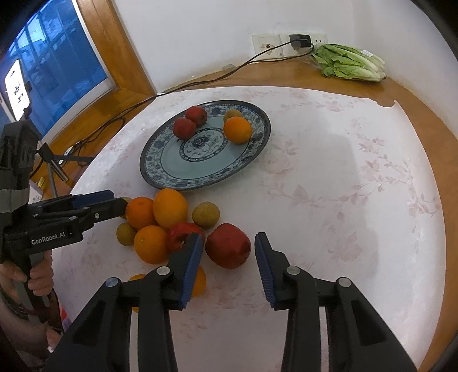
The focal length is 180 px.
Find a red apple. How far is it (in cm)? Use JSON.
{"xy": [229, 248], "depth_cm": 11.3}
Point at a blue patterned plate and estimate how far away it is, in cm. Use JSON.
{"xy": [200, 183], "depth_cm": 17.6}
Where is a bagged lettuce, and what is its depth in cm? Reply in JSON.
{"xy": [349, 63], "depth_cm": 25.9}
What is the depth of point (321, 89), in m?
0.270
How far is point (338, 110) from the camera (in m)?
0.214
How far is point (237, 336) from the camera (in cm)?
10.0
